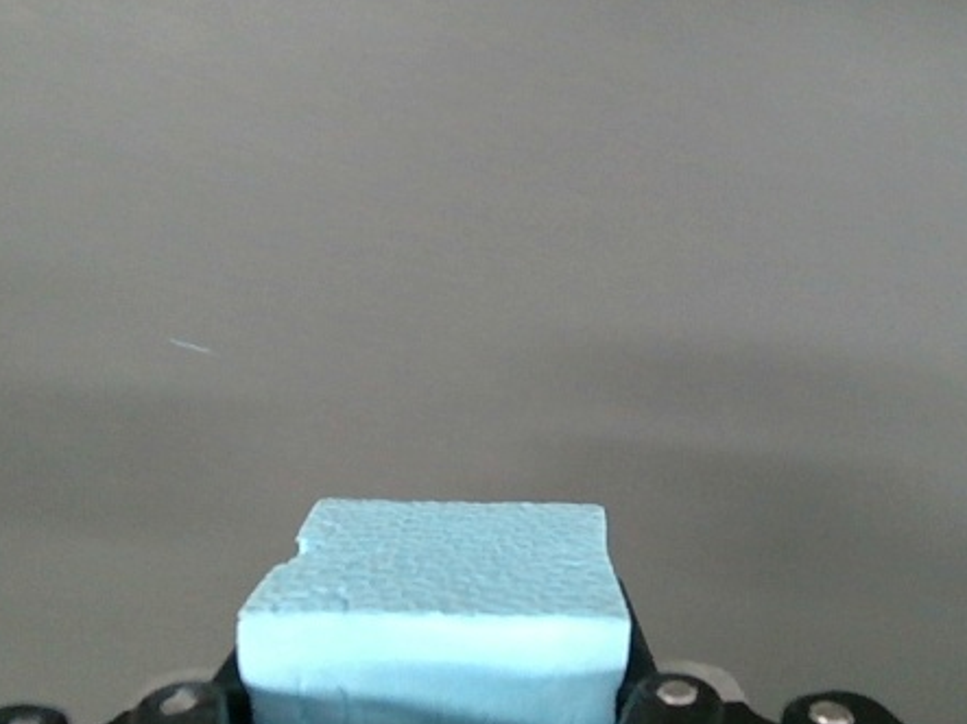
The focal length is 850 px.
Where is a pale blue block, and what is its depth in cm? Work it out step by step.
Pixel: (435, 655)
Endpoints: (243, 676), (623, 676)
Span in the image = 623 - 243 = 380 px
True span ~ 5.5 cm
Depth = focal length * true span / span in the image = 850 * 5.5 / 380 = 12.3 cm
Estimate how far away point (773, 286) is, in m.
0.399
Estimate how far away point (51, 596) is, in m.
0.429
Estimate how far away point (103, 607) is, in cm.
43.1
